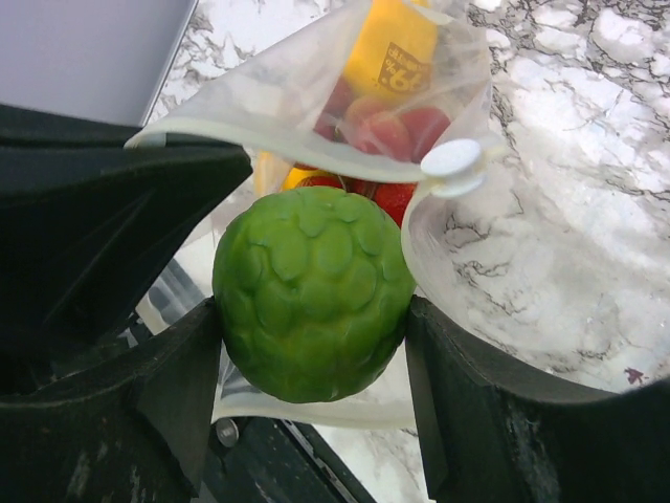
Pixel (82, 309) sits 12.8 cm from the camera.
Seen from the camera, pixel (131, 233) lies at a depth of 12.5 cm.
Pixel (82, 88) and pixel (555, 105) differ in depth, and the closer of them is pixel (555, 105).
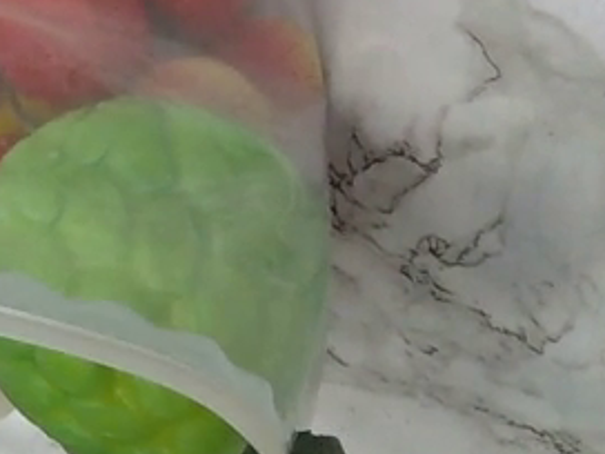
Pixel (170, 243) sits 14.9 cm from the camera.
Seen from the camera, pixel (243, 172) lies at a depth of 16.5 cm.
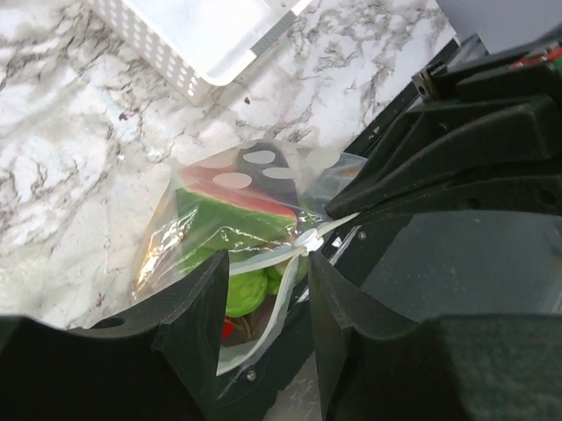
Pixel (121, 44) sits 38.8 cm from the camera.
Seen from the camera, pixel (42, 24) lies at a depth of 35.6 cm.
